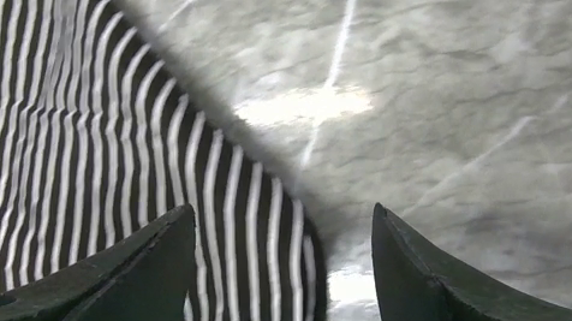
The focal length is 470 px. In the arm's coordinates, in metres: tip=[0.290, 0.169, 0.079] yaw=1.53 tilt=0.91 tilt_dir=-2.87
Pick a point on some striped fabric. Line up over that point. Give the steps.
Striped fabric: at (52, 134)
Spot straight below the gripper: (345, 198)
Error right in the picture: about -0.173 m
Error up in the picture: about 0.031 m
Picture right, in the arm's axes = (cos(yaw), sin(yaw)) = (cos(1.53), sin(1.53)) = (0.041, 0.999)
Picture up, in the arm's axes = (-sin(yaw), cos(yaw)) = (-0.999, 0.041)
Move = error right * picture right + error up * picture up = -0.173 * (0.041, 0.999) + 0.031 * (-0.999, 0.041) = (-0.038, -0.172) m
Goal = tip + move = (0.290, 0.169) + (-0.038, -0.172) = (0.252, -0.003) m
Length of the move = sqrt((-0.038)^2 + (-0.172)^2) = 0.176 m
Lined up already (within 0.02 m)? 0.176 >= 0.02, so no
